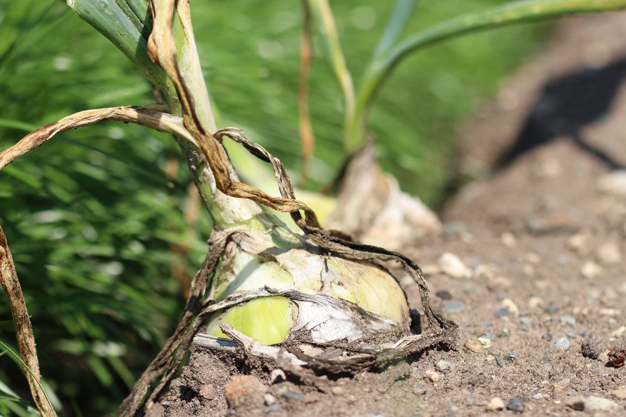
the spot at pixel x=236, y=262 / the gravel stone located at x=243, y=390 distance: 6 cm
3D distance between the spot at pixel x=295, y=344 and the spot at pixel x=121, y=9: 16 cm
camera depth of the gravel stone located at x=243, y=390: 38 cm
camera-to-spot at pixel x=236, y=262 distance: 40 cm
